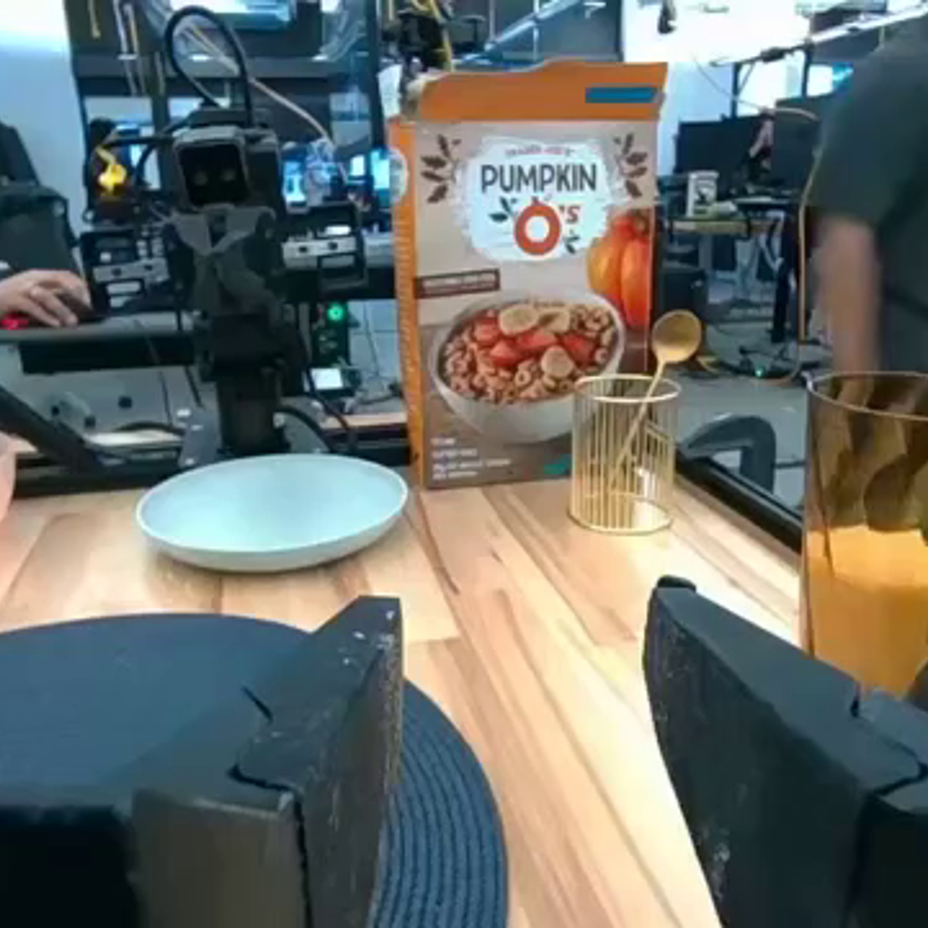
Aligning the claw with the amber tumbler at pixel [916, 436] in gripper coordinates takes 0.18 meters right and 0.05 meters down.
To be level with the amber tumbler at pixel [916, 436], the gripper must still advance 0.22 meters.
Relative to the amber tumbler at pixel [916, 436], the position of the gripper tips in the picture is lower.
